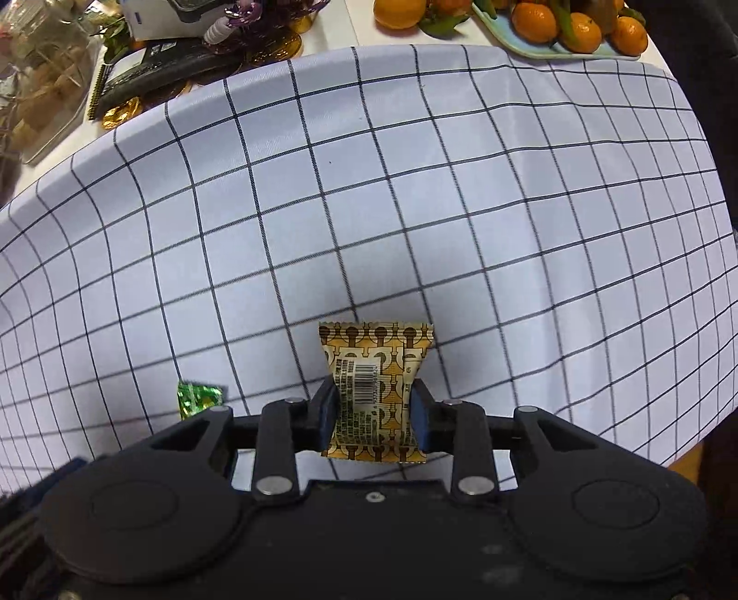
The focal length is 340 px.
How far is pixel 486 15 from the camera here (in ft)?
0.703

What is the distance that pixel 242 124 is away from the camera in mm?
215

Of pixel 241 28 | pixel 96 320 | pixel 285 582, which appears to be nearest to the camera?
pixel 285 582

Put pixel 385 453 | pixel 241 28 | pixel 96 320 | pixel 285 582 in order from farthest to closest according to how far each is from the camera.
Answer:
pixel 96 320 → pixel 241 28 → pixel 385 453 → pixel 285 582

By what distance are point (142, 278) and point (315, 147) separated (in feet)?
0.532

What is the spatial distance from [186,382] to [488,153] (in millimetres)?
275

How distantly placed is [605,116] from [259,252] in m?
0.320

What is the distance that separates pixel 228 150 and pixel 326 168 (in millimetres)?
77

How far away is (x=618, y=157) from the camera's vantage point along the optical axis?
231 millimetres

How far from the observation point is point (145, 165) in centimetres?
20.7

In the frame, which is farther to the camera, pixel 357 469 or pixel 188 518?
pixel 357 469

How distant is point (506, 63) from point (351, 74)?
0.133 meters

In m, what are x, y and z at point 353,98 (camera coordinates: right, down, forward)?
(-0.015, -0.149, 0.222)

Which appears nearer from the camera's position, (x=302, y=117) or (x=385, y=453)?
(x=385, y=453)

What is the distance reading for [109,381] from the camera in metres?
0.218

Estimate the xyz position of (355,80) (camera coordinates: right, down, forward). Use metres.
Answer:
(-0.014, -0.163, 0.216)

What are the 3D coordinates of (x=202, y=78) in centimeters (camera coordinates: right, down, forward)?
(-13.8, -17.9, 20.9)

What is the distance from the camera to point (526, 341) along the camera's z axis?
22.7 cm

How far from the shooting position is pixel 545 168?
0.228m

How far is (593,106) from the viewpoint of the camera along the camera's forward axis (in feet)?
0.754

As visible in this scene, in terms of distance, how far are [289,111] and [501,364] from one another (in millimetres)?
234

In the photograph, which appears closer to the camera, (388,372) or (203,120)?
(388,372)

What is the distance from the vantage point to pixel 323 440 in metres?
0.092
